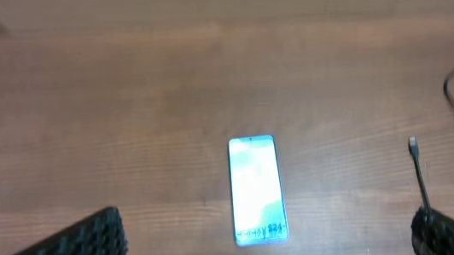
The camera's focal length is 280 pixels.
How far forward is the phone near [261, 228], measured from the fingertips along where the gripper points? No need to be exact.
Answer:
About 22 cm.
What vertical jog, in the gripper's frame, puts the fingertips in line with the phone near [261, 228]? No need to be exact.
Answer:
Down: 23 cm.
